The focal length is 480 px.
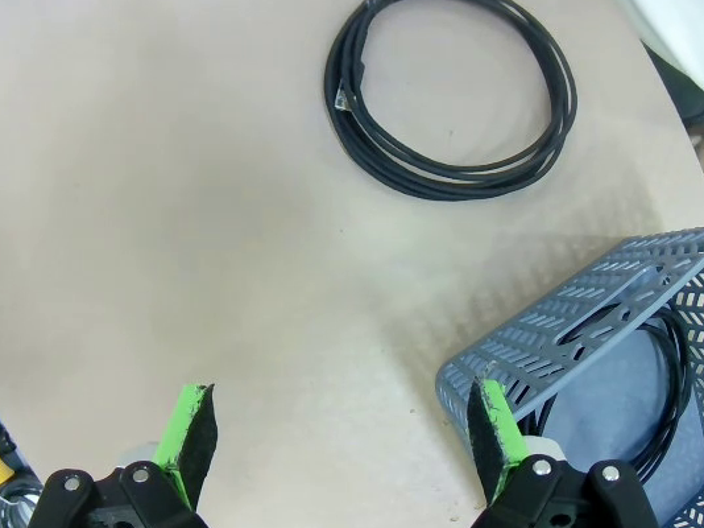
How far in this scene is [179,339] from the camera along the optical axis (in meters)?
0.293

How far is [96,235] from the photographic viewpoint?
0.933 feet

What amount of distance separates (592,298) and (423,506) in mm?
189

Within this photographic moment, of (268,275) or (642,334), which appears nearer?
(268,275)

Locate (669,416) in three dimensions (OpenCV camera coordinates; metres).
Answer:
(0.265, 0.128, 0.322)

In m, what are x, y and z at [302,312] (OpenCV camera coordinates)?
(-0.031, 0.031, 0.300)

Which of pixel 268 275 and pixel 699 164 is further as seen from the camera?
pixel 699 164

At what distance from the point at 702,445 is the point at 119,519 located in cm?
48.1

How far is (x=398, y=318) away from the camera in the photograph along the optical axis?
30.7cm

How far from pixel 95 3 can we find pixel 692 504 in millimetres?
681

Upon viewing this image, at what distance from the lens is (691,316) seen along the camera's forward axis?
0.303m

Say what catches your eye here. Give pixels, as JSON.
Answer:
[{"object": "cable", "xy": [454, 90]}]

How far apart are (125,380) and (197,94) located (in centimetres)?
19.7

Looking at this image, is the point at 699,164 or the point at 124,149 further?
the point at 699,164

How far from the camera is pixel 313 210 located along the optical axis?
299mm

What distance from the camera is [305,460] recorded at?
11.98 inches

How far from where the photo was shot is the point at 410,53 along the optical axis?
0.988 feet

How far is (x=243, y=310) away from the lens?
29.6 cm
